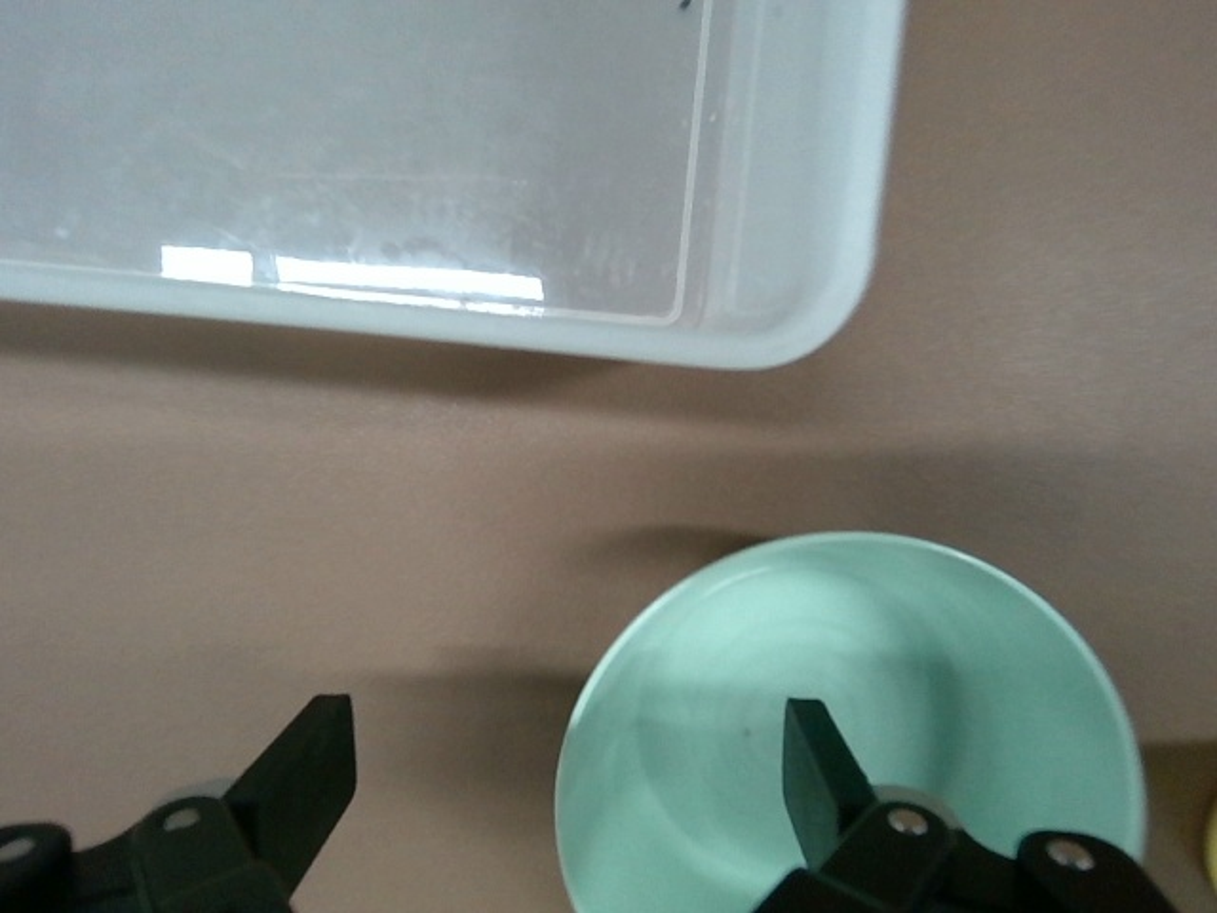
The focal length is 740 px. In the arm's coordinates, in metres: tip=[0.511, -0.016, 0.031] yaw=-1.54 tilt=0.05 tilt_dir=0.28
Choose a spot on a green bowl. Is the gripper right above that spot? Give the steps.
Green bowl: pixel (961, 689)
Spot straight below the gripper: (570, 730)
Gap right in the image ≈ 0.099 m
Gap up in the image ≈ 0.002 m
Image right, in the arm's axes = (cos(yaw), sin(yaw)) = (cos(-1.54), sin(-1.54)) = (0.031, -1.000)
Image up, in the arm's axes = (-sin(yaw), cos(yaw)) = (1.000, 0.031)
Move = gap right · image right + gap up · image up = 0.099 · (0.031, -1.000) + 0.002 · (1.000, 0.031) = (0.005, -0.099) m
New position = tip + move = (0.511, -0.016) + (0.005, -0.099) = (0.516, -0.115) m
Length of the move = √(0.005² + (-0.099)²) = 0.099 m
Lined up (within 0.02 m)? 0.099 ≥ 0.02, so no
